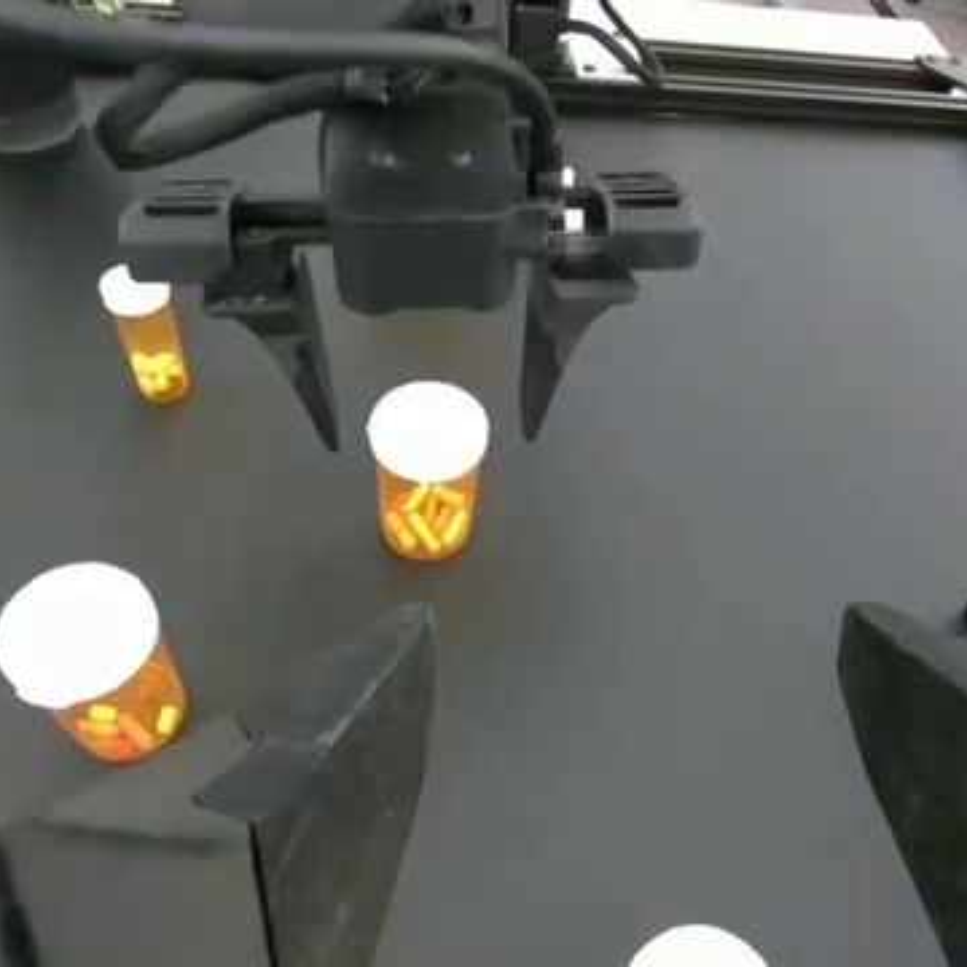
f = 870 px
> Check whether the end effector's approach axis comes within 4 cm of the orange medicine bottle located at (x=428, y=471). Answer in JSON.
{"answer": false}
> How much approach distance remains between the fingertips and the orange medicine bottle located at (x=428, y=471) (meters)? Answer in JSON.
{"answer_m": 0.206}
